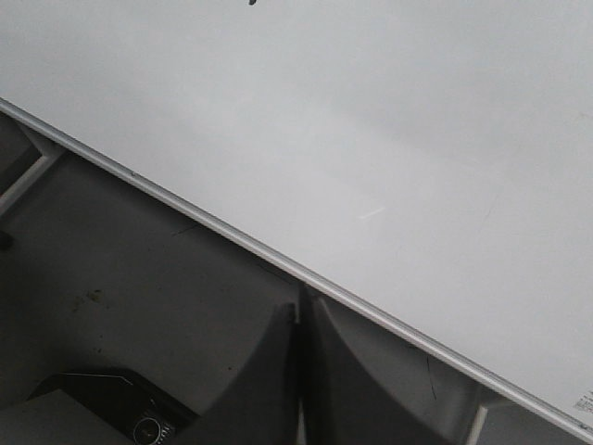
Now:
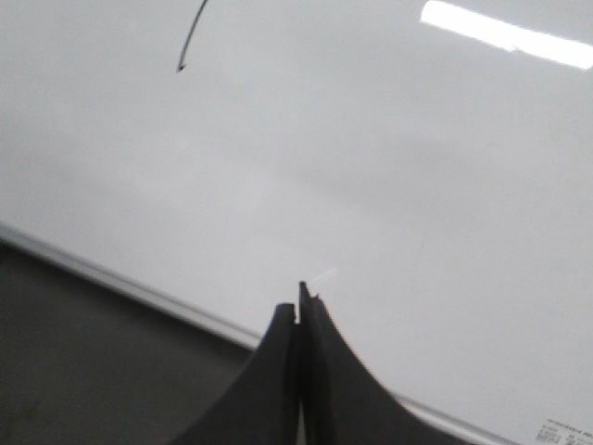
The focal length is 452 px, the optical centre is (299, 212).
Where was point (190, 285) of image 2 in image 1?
[249, 211]
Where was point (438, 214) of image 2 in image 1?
[519, 175]
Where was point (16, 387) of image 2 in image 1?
[81, 272]
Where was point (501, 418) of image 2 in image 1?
[542, 380]
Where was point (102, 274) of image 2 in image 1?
[167, 190]
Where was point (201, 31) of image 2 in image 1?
out of view
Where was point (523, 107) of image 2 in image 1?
out of view
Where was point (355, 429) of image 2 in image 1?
on the gripper
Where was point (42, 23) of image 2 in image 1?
out of view
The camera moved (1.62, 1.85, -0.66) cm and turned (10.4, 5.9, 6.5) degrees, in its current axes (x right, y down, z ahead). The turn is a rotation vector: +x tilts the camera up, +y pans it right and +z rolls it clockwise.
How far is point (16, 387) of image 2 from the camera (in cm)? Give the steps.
Same point in image 1: (81, 272)
Lens distortion: small
Corrected for the turn = (81, 272) rotated by (-10.4, -5.9, -6.5) degrees = (22, 395)
Shift in y = 395 - 387 = 8 px, too small to triangulate
Depth ≈ 101.9 cm
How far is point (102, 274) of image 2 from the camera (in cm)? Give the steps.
Same point in image 1: (167, 190)
Lens distortion: small
Corrected for the turn = (167, 190) rotated by (-10.4, -5.9, -6.5) degrees = (116, 292)
Shift in y = 292 - 274 = 18 px
Pixels from centre = 292 - 212 = 80 px
Depth = (focal length · move down - pixels from centre · move ahead) / shift = (452 · 1.85 - 80 · (-0.66)) / 18 = (836.2 - (-52.8)) / 18 = 889 / 18 = 49.4 cm
